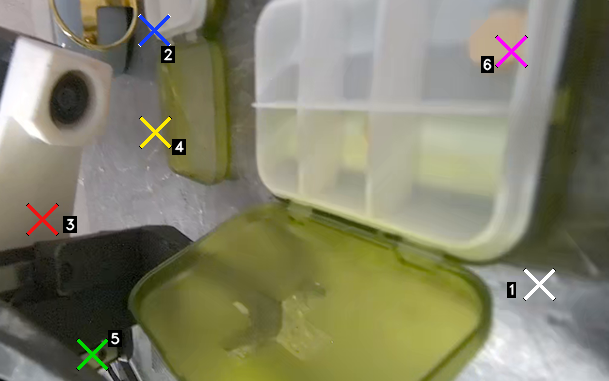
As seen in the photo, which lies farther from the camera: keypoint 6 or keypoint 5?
Keypoint 5 is farther.

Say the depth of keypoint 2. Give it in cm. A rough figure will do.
23 centimeters from the camera.

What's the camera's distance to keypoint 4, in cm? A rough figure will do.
Roughly 29 centimeters.

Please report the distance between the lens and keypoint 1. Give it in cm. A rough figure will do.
It's about 11 centimeters away.

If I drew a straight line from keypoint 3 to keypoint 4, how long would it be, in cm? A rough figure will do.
15 centimeters

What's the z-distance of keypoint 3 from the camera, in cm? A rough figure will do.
15 centimeters from the camera.

